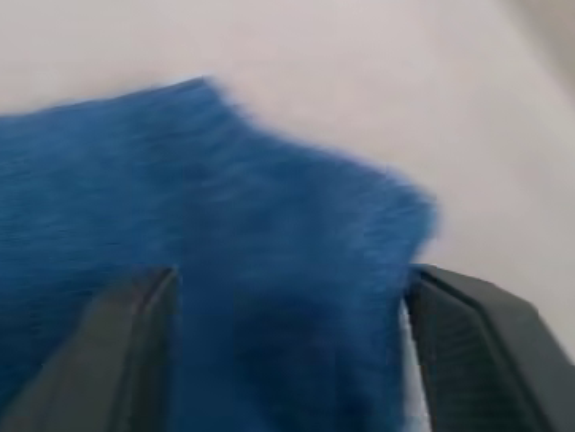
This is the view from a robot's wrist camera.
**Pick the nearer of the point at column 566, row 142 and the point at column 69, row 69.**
point at column 69, row 69

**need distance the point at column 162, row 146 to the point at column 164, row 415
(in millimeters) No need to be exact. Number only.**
68

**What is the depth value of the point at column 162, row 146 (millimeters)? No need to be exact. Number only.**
134

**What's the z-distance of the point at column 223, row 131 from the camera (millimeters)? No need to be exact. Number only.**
142

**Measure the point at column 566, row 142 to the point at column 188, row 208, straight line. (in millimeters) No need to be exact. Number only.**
210

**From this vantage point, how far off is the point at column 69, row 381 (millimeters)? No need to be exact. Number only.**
65

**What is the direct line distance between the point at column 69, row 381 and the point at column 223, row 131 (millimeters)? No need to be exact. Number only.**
86

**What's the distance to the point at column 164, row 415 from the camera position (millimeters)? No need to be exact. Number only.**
82

